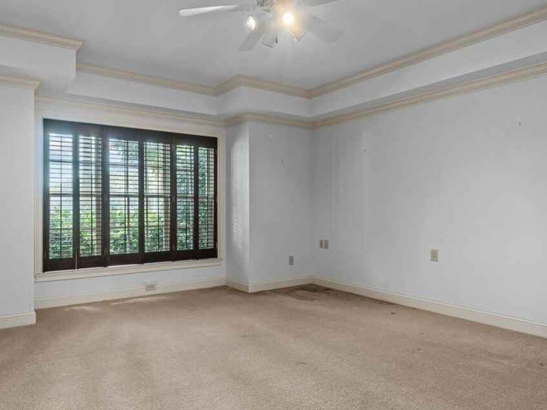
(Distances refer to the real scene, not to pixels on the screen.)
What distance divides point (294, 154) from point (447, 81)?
2.43m

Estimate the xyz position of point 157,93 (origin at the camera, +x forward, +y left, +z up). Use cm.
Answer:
(511, 148, 141)

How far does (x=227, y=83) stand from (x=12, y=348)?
12.3ft

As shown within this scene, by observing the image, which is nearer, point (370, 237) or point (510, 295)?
point (510, 295)

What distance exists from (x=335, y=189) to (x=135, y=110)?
2.93 m

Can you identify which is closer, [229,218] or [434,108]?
[434,108]

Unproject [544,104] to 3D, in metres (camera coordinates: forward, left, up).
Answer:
(3.73, -2.45, 0.91)

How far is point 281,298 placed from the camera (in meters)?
5.21

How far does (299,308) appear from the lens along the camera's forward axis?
475cm

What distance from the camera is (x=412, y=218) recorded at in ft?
15.8

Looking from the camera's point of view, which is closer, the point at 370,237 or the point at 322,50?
the point at 322,50

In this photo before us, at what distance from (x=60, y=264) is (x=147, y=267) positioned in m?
1.05

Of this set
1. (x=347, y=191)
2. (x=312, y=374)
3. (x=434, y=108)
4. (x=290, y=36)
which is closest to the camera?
(x=312, y=374)

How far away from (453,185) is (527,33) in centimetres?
156

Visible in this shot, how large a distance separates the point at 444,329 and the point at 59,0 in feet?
14.6

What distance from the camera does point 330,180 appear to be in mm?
5920

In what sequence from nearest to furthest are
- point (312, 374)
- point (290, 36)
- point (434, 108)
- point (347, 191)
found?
point (312, 374), point (290, 36), point (434, 108), point (347, 191)

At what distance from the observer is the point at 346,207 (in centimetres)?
566

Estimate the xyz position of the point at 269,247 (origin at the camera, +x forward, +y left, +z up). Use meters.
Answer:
(5.75, 0.07, -0.61)

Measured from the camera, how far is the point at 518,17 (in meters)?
3.52

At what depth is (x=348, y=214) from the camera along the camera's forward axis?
5.63 m

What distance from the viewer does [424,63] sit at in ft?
14.2

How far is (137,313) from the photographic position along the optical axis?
440 centimetres
